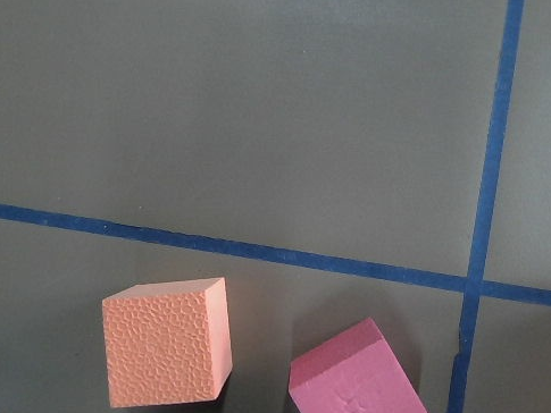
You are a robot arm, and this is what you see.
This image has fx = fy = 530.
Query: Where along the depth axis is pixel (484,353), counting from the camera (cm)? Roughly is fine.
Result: Roughly 34 cm
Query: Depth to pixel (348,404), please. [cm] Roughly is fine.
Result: Roughly 29 cm
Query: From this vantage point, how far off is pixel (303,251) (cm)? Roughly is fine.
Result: Roughly 35 cm
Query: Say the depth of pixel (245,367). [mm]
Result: Roughly 348 mm
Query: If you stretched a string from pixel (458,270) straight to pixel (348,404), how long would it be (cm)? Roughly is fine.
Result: Roughly 12 cm
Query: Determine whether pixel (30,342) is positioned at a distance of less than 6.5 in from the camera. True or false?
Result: False
